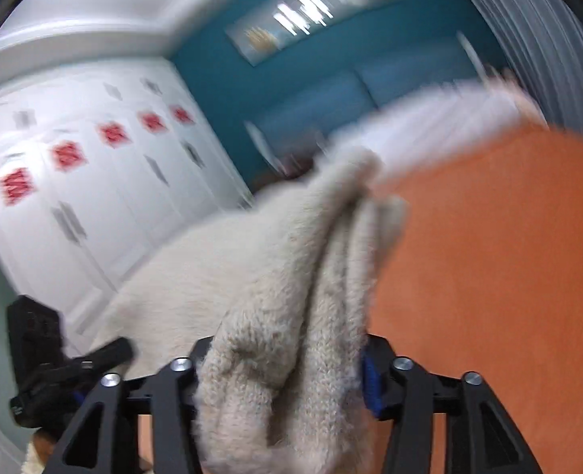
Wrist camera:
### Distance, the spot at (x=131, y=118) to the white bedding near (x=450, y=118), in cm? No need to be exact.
The distance is about 187 centimeters.

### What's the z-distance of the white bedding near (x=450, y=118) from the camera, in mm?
Roughly 868 millimeters.

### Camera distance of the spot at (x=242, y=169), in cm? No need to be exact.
The depth is 214 centimeters.

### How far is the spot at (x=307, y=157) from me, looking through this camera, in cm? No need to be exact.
Depth: 138 centimeters.

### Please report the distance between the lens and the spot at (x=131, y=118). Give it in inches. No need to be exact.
I'd estimate 51 inches.

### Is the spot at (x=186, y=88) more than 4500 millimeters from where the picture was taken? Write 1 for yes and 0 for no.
0

